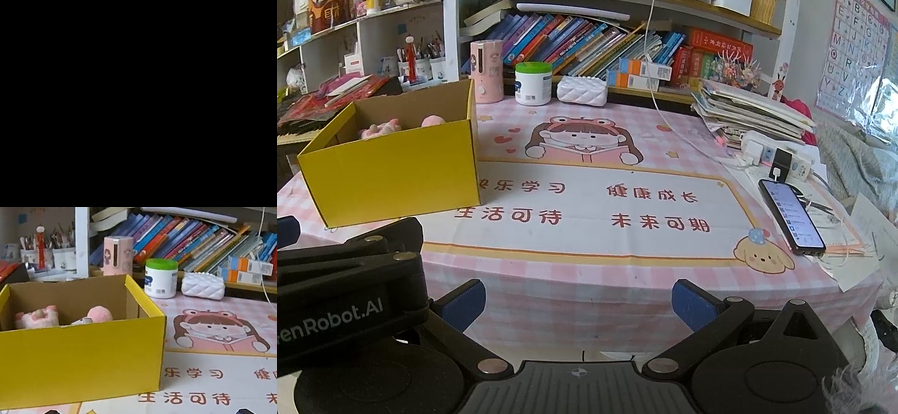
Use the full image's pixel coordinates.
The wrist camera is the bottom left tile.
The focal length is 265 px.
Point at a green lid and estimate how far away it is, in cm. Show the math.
Position in the image: (161, 264)
Edge pixels: (145, 263), (178, 265)
Apparent size = √((178 − 145)² + (265 − 263)²) = 33 px
Actual size ≈ 9.1 cm
Distance = focal length × actual size / apparent size = 265 × 9.1 / 33 = 73.1 cm
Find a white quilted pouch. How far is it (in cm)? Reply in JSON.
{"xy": [202, 285], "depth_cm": 73.6}
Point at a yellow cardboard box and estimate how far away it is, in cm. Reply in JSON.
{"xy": [74, 364], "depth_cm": 32.1}
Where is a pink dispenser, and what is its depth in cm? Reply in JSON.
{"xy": [116, 254], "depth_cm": 69.1}
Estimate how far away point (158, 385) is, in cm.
38.2
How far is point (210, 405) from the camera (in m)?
0.36
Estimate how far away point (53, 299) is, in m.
0.48
